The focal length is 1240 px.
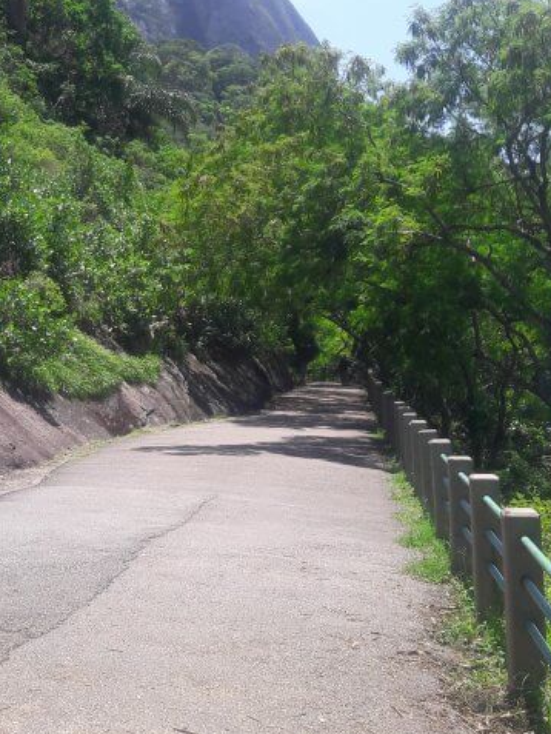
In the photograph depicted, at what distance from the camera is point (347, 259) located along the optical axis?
26511 millimetres

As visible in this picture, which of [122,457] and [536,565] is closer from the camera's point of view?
[536,565]

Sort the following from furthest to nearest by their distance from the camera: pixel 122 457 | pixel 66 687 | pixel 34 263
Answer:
pixel 34 263 → pixel 122 457 → pixel 66 687

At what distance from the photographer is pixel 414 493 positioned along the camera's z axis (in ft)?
53.1

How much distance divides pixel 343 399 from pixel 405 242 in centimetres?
2383

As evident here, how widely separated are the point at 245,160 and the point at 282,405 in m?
14.2

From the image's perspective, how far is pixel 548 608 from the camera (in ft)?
19.4

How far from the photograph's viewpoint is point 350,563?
1070 centimetres

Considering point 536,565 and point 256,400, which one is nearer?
point 536,565

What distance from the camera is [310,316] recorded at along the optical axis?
32117 millimetres

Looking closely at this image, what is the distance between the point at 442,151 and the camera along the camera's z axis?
24.4 metres

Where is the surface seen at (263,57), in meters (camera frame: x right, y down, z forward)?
(-0.40, -10.97, 43.16)

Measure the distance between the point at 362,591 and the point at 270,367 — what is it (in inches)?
1505

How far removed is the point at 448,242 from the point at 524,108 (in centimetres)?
330

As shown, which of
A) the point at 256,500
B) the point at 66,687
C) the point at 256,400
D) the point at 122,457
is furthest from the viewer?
the point at 256,400

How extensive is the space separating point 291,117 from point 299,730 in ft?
84.1

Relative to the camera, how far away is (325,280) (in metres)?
27.1

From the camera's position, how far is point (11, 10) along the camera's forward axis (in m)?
52.0

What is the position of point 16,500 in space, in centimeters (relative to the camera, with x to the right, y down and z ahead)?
(-275, 140, 1336)

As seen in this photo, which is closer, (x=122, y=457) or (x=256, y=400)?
(x=122, y=457)

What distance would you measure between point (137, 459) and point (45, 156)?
19.2 m

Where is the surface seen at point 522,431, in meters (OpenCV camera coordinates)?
(6.76, 1.72, 34.63)

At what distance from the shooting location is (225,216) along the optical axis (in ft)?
93.7
